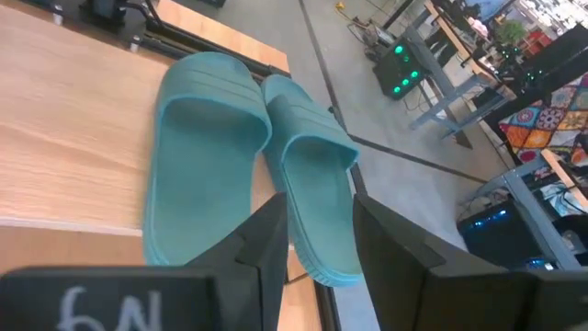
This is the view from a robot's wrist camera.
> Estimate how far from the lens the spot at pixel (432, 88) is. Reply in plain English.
The camera is 12.4 feet from the spot at pixel (432, 88).
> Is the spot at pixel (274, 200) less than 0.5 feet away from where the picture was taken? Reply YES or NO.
YES
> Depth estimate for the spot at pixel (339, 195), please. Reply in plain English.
Maybe 1.1 feet.
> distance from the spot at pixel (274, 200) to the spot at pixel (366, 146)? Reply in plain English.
Looks like 8.7 feet.
